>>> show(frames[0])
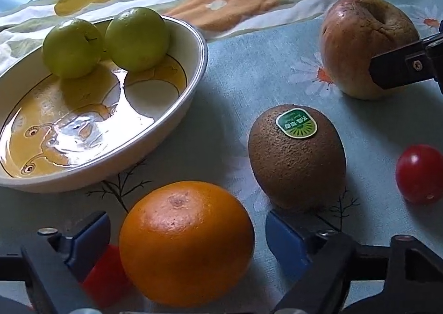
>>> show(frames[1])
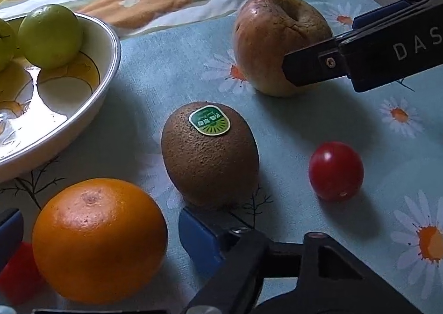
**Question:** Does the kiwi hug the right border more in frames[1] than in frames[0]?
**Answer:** no

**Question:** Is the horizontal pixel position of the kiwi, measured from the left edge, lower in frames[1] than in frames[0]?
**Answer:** yes

